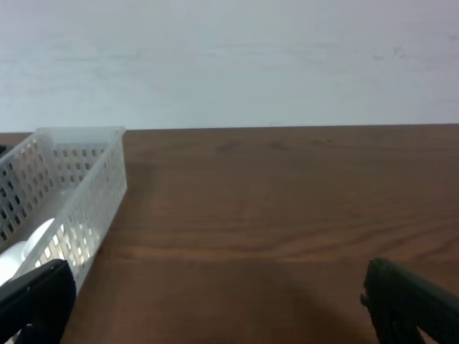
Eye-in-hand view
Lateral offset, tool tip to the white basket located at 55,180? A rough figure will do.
Left 0.22 meters
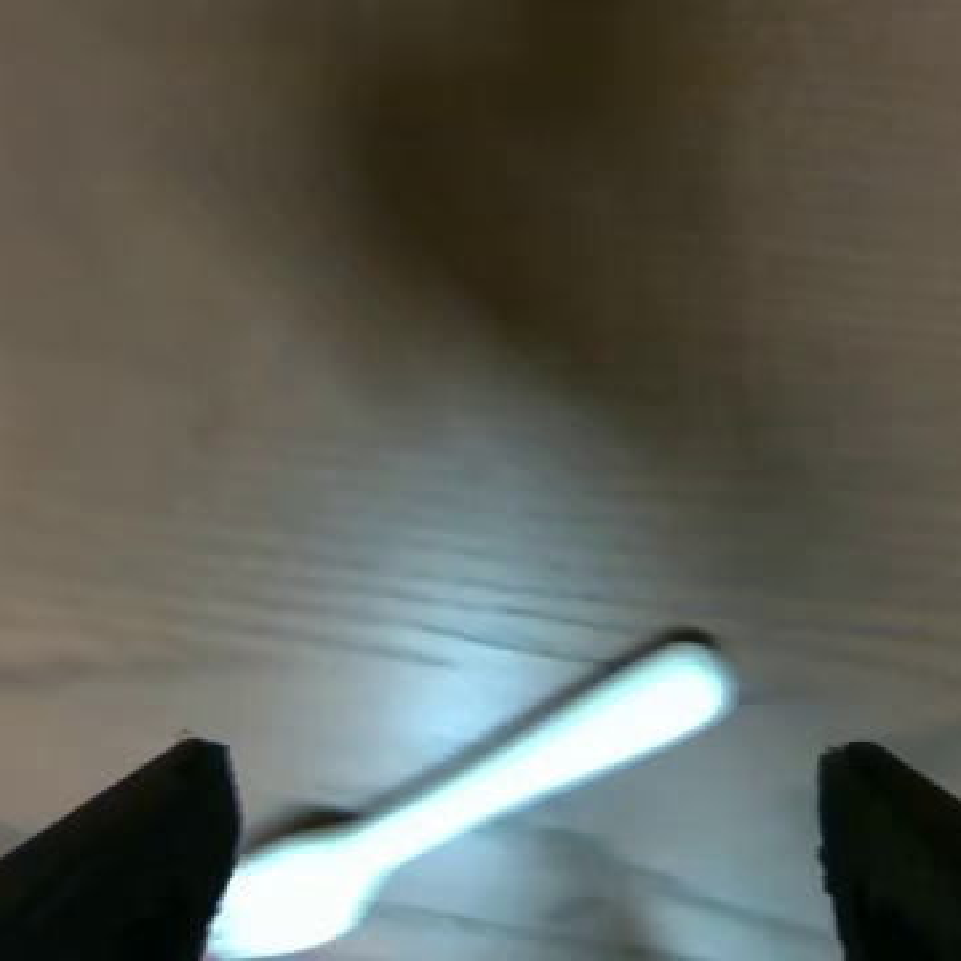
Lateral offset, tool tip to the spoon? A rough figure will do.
Left 0.06 meters
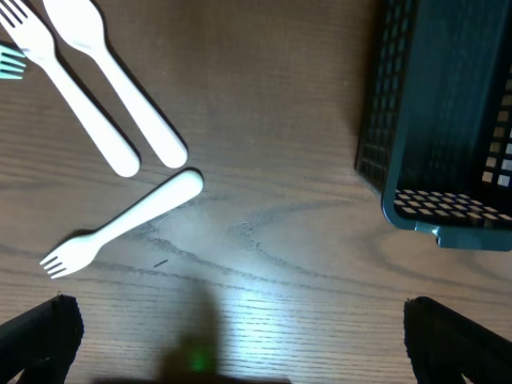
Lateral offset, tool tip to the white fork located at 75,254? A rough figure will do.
Left 0.14 meters
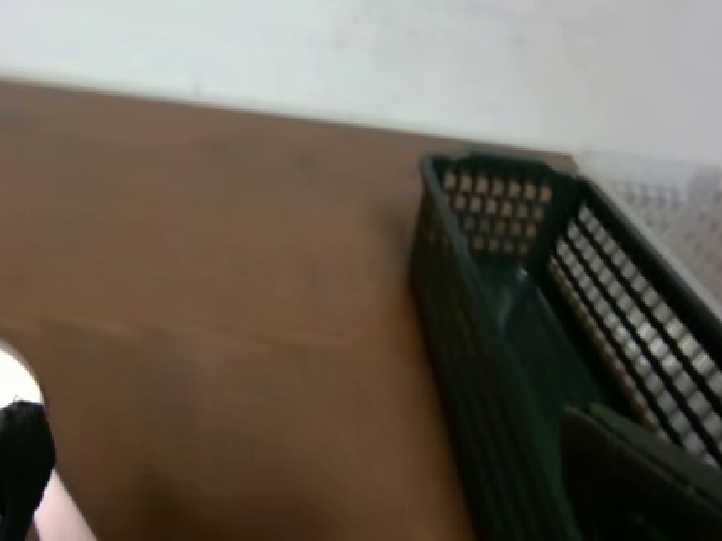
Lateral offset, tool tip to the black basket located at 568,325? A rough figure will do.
Right 0.18 meters
